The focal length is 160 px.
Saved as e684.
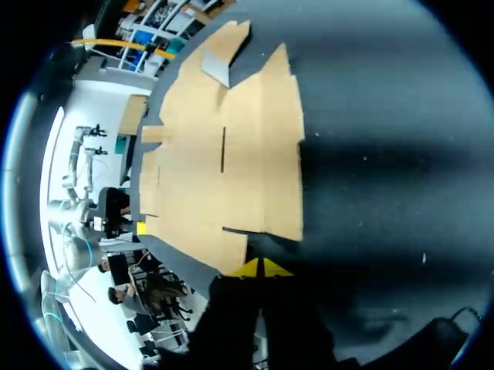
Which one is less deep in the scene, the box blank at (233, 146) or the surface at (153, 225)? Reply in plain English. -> Of the box blank at (233, 146) and the surface at (153, 225), the shallower in depth is the box blank at (233, 146).
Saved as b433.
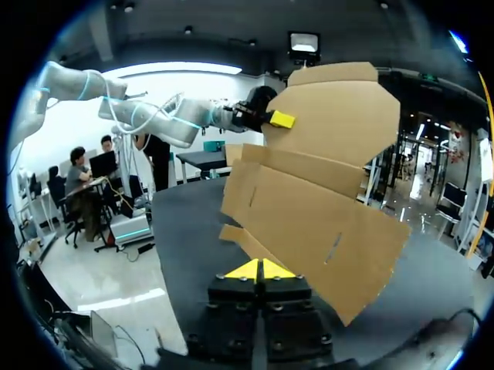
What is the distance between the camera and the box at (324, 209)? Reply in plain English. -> The distance from the camera to the box at (324, 209) is 0.194 meters.
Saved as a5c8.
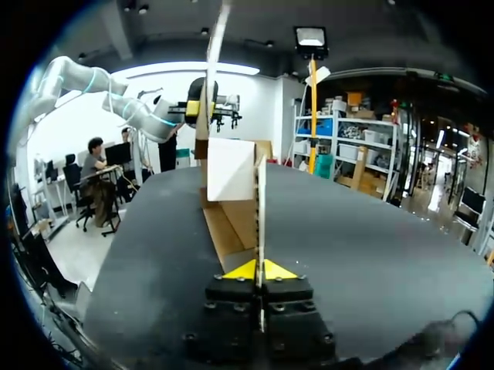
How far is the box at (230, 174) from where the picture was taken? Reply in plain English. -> In this image, the depth of the box at (230, 174) is roughly 0.115 meters.
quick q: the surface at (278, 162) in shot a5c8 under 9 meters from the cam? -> Yes
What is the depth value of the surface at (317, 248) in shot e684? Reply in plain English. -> The camera depth at the surface at (317, 248) in shot e684 is 0.086 meters.
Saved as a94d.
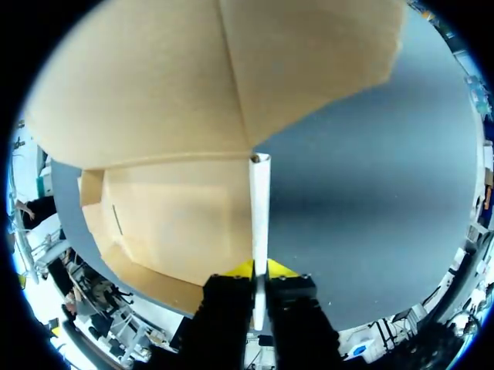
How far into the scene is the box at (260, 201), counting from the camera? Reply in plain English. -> From the look of it, the box at (260, 201) is 0.079 meters from the camera.
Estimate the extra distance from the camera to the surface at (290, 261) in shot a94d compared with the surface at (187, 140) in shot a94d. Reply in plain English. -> The distance from the camera to the surface at (290, 261) in shot a94d minus the distance to the surface at (187, 140) in shot a94d comes out to 0.037 meters.
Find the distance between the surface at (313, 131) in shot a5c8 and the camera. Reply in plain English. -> The camera is separated from the surface at (313, 131) in shot a5c8 by 1.114 meters.
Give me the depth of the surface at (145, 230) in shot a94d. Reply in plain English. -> From the look of it, the surface at (145, 230) in shot a94d is 0.138 meters from the camera.
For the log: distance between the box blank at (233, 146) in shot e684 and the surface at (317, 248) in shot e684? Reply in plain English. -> The segment joining the box blank at (233, 146) in shot e684 and the surface at (317, 248) in shot e684 has a length of 0.101 meters.
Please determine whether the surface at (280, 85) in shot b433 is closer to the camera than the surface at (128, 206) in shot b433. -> No
